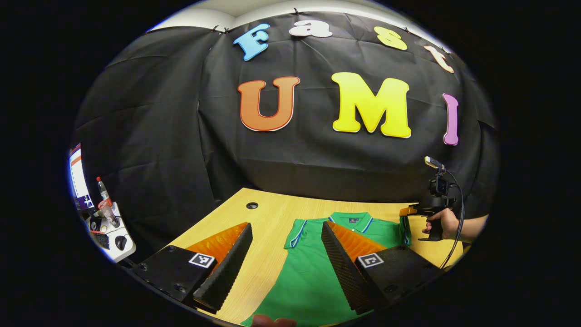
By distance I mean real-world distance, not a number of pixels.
**How far is the point at (322, 178) from the point at (366, 141)?**
24.6 centimeters

**Which is closer: the point at (322, 174), the point at (366, 141)?**
the point at (366, 141)

**From the camera's point of view, which is nearer: the point at (306, 210) or the point at (268, 173)?**
the point at (306, 210)

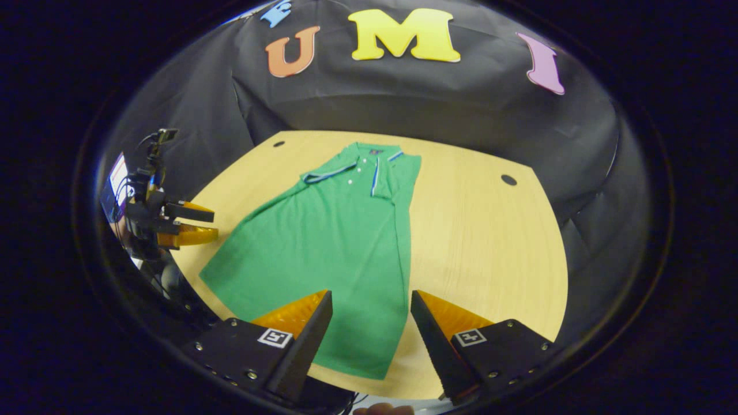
**How far is the point at (518, 260) from the point at (309, 289)?**
37.4 centimeters

**Which is closer: the point at (340, 328), the point at (243, 248)?**
the point at (340, 328)

**From the camera's point of view, which is nearer: the point at (470, 215) or the point at (518, 260)?**
the point at (518, 260)

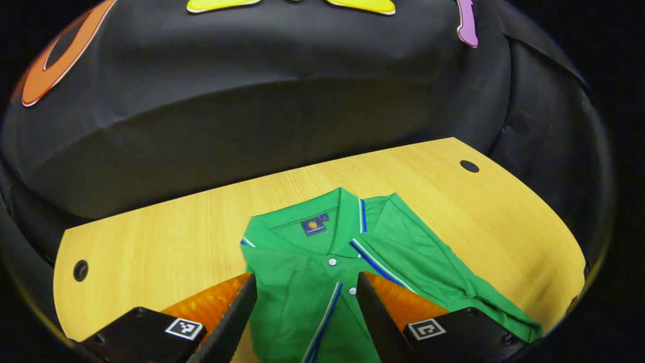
**How far is the point at (227, 320) from the point at (205, 52)?**
30.8 centimeters

**Which is closer: the point at (401, 99), the point at (337, 98)?**
the point at (337, 98)

**From the camera's point of view, which is nearer: the point at (392, 152) or the point at (227, 320)?**
the point at (227, 320)

